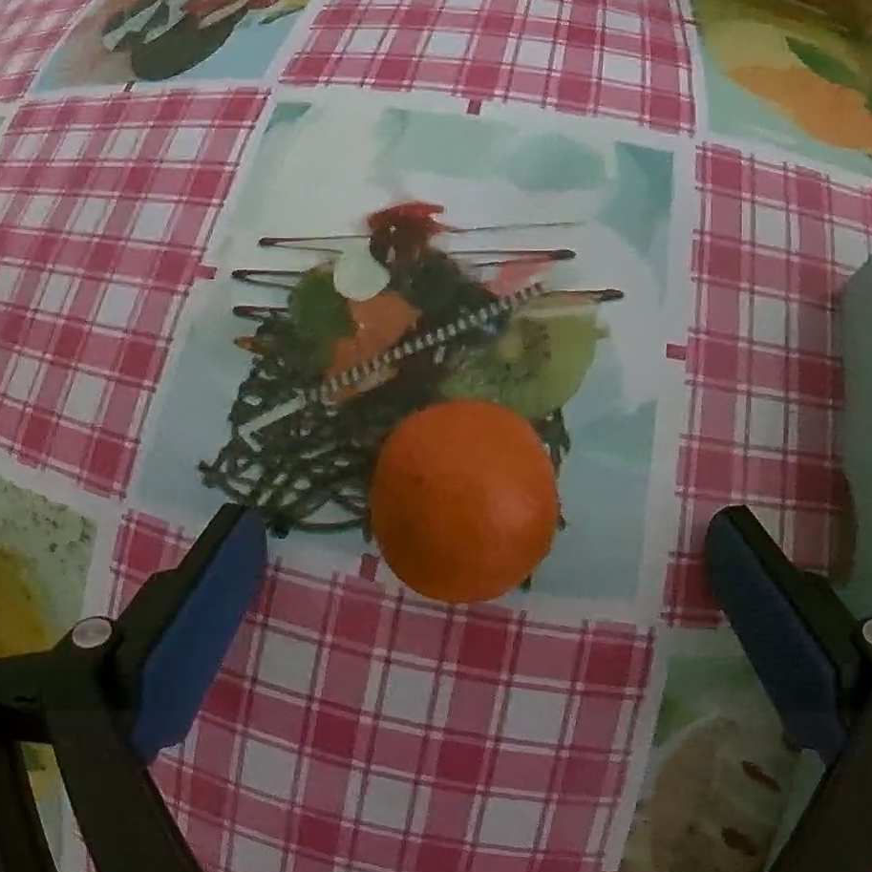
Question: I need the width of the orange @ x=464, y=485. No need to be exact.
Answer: 3 centimetres

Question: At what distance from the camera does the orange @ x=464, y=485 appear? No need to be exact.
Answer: 9 centimetres

